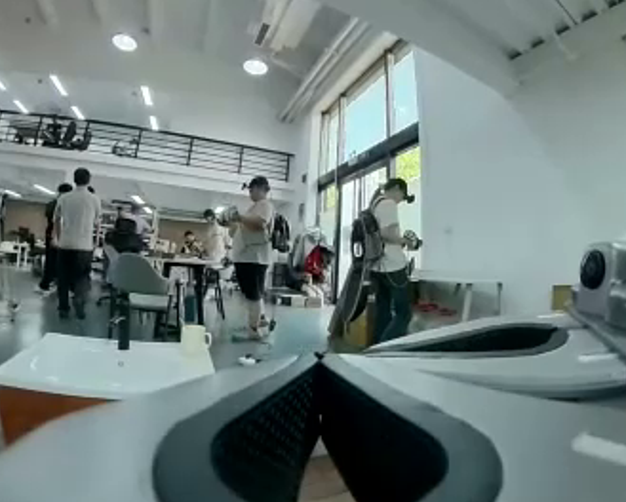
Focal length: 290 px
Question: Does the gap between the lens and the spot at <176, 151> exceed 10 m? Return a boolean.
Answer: False

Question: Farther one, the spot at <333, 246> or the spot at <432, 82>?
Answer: The spot at <333, 246>, it's more distant.

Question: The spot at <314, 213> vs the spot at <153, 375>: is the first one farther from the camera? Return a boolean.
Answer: True

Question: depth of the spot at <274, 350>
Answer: Approximately 2.62 m.

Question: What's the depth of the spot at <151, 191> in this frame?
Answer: 5.98 m from the camera.

